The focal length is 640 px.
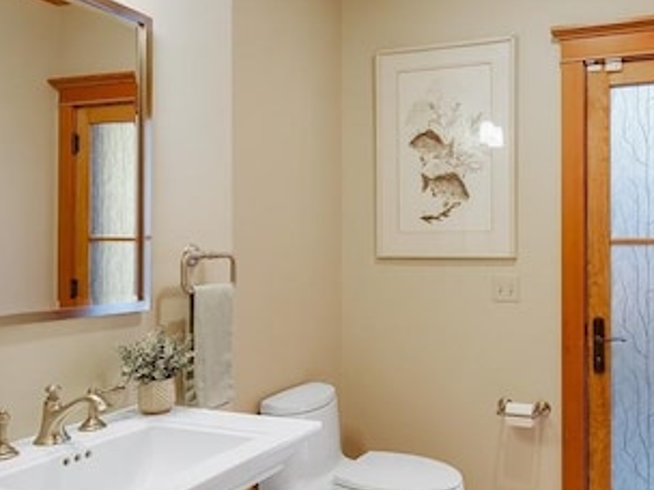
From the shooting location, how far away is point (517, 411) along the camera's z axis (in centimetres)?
244

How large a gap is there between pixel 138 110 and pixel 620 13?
1.78 m

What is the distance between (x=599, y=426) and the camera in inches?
93.8

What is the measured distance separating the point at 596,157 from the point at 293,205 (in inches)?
47.4

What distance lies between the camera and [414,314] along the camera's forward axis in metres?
2.77

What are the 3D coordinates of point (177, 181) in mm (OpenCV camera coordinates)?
(-394, -176, 1885)

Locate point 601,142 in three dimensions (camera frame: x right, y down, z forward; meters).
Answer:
(1.08, -0.40, 2.37)

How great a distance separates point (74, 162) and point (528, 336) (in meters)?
1.74

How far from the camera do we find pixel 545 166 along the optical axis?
247 cm

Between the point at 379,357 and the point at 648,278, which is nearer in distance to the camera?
the point at 648,278

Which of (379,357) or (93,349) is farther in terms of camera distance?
(379,357)

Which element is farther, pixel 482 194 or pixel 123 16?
pixel 482 194

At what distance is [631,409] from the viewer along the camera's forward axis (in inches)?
91.6

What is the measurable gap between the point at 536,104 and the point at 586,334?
3.10ft

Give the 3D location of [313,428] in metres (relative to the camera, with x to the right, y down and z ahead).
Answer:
(-0.02, 0.44, 1.56)

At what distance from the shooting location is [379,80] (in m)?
2.83

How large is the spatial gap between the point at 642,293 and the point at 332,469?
135 centimetres

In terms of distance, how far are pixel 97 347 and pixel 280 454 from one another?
1.80 feet

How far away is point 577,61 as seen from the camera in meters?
2.39

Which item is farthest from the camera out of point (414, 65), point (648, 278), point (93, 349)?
point (414, 65)

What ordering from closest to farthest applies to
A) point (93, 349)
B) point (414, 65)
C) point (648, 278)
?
point (93, 349) → point (648, 278) → point (414, 65)

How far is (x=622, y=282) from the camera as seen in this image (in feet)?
7.67

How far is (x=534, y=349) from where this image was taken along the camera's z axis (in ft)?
8.19
